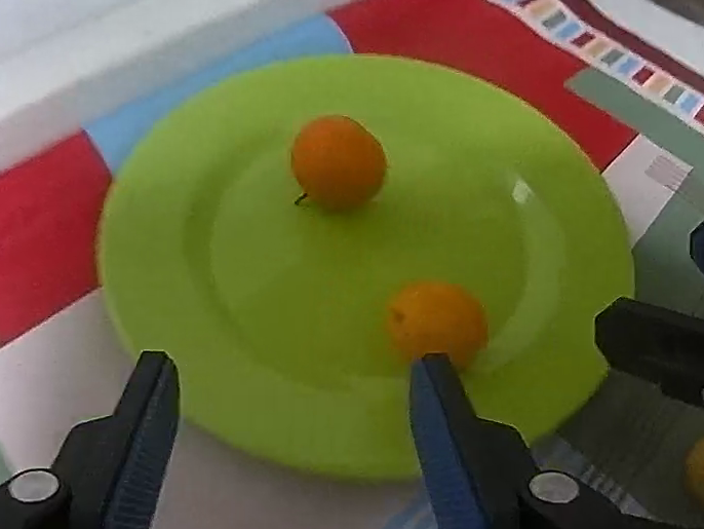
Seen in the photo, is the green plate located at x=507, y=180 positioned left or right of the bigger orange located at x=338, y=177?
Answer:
Right.
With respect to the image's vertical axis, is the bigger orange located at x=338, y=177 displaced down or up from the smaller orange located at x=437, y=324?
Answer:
Up.
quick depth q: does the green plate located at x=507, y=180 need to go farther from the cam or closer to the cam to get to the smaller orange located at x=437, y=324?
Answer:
Closer.
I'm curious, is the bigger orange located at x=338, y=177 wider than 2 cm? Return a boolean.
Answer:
True
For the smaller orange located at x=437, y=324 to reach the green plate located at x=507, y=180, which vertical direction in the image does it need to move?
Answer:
Up.
